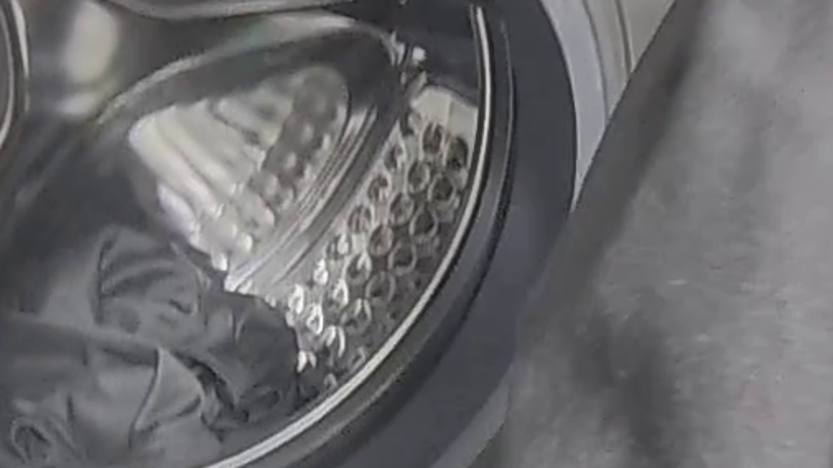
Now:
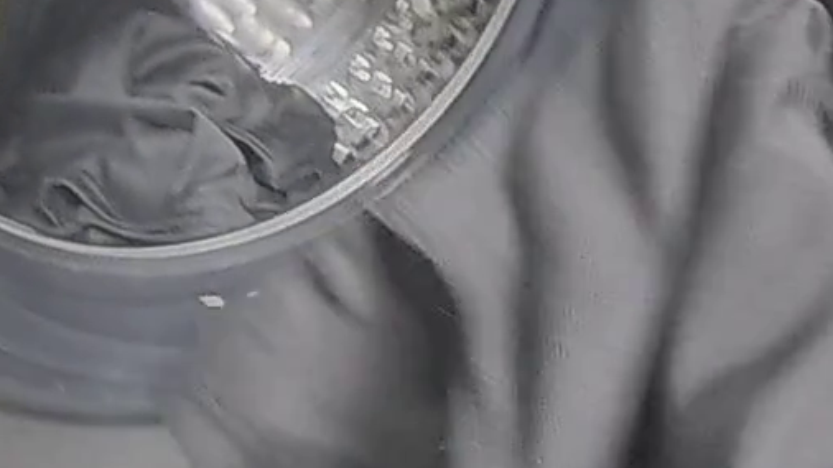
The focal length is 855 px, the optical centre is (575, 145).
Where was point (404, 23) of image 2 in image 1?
[364, 232]
